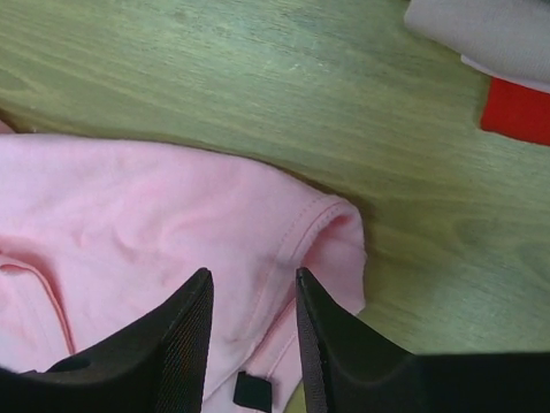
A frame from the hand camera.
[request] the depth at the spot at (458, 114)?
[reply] 0.158 metres
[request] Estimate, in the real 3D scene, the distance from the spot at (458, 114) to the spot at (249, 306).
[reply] 0.111 metres
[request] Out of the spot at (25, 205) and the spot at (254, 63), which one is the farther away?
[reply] the spot at (25, 205)
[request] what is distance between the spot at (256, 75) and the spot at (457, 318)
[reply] 0.122 metres
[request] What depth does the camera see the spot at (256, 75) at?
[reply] 0.179 metres
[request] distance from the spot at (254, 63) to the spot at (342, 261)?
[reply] 0.085 metres
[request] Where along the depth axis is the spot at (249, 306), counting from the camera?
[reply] 0.192 metres
